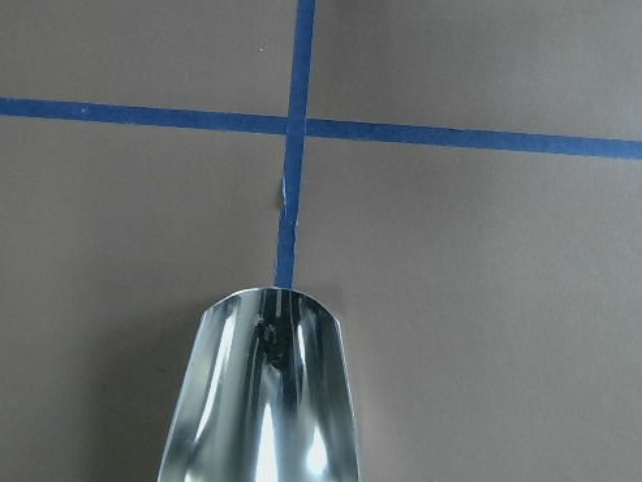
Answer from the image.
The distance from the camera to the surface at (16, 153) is 33.6cm.
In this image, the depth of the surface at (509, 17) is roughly 33.0cm.
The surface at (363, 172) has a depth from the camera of 33.1cm.
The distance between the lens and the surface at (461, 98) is 33.0cm.
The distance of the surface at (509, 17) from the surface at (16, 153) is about 28.6cm.
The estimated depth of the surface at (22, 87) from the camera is 33.7cm.
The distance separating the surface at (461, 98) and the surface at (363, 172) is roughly 6.8cm.
